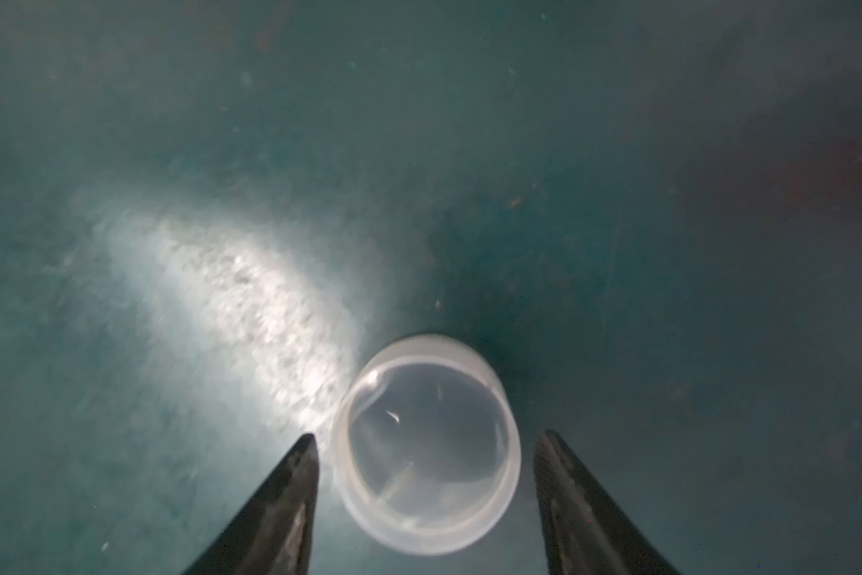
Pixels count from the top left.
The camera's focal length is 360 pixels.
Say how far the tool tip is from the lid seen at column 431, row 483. 3 cm
